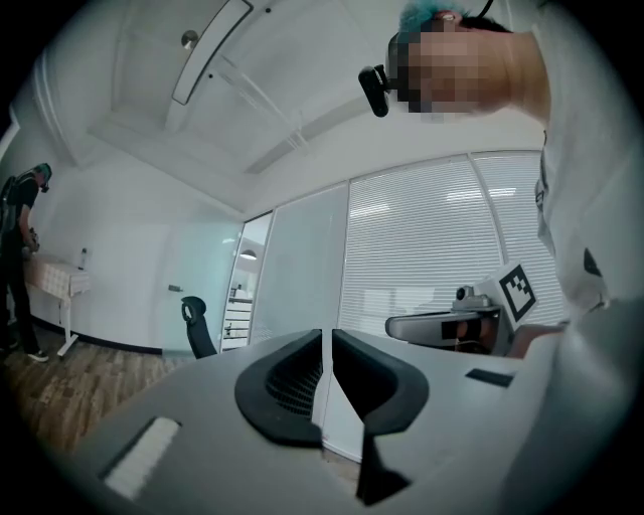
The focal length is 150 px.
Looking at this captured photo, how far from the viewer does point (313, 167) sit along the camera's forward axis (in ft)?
5.996

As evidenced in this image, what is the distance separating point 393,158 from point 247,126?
224.7 centimetres

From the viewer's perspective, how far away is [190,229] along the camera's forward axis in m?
1.867

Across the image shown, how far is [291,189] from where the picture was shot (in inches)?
77.11

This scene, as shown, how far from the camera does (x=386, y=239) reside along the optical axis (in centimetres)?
108.6

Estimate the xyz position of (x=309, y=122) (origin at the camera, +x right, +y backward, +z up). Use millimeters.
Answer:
(-173, -1767, 1930)

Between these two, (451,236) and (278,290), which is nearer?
(451,236)

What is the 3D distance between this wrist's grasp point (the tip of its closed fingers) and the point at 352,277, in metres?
1.077

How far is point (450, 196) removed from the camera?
0.880 meters

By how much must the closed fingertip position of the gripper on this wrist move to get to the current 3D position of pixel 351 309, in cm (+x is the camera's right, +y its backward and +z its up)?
(21.6, -97.1, -34.3)

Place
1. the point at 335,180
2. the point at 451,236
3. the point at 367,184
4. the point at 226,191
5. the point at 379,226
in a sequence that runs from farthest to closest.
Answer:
1. the point at 226,191
2. the point at 335,180
3. the point at 367,184
4. the point at 379,226
5. the point at 451,236

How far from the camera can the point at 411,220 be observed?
1.016m

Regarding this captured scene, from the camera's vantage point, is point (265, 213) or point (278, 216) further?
point (265, 213)

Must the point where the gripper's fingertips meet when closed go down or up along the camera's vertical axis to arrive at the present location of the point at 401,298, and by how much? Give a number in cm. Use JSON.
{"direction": "down", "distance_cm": 22.5}

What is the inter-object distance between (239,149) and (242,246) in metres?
1.810

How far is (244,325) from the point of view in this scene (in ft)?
8.580

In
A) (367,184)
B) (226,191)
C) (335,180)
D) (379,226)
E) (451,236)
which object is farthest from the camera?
(226,191)

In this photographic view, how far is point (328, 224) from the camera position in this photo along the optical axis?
1.449 meters

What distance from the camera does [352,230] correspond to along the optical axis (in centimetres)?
127.5

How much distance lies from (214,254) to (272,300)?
4.642ft

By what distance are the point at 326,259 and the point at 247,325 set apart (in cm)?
240.4

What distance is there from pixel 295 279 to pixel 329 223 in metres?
0.641

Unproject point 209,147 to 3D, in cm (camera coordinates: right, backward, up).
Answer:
(-204.9, -205.9, 200.1)

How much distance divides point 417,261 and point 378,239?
32.4 cm

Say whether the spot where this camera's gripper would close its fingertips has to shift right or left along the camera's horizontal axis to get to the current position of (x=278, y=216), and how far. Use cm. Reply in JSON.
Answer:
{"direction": "left", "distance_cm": 60.0}

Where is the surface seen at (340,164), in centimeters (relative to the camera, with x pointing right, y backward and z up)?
(21.7, -156.7, 104.3)

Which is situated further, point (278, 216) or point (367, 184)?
point (278, 216)
